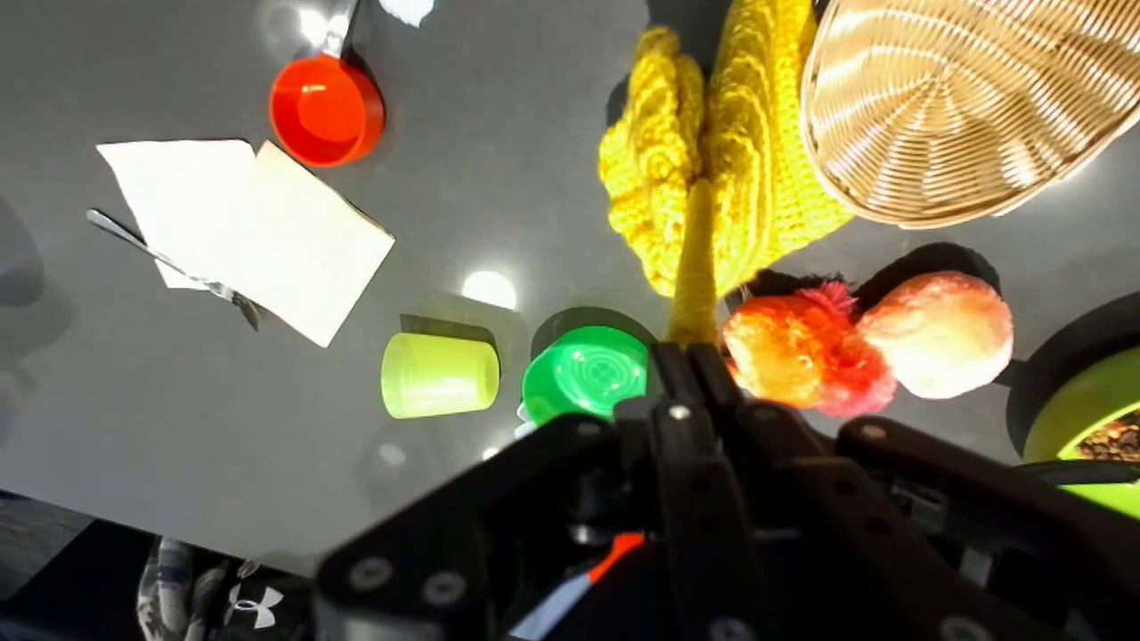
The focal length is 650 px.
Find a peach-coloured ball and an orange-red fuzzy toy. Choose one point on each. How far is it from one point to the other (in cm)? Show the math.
Peach-coloured ball: at (940, 333), depth ≈ 40.2 cm
Orange-red fuzzy toy: at (784, 351), depth ≈ 43.5 cm
Difference in the image plane ≈ 8.6 cm
Depth difference = 43.5 - 40.2 = 3.3 cm
Distance = √(difference in the image plane² + depth difference²) = √(8.6² + 3.3²) = 9.2 cm
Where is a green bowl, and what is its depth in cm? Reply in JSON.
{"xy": [579, 374], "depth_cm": 56.9}
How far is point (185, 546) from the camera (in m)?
1.063
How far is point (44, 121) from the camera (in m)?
0.592
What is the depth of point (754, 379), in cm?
45.1
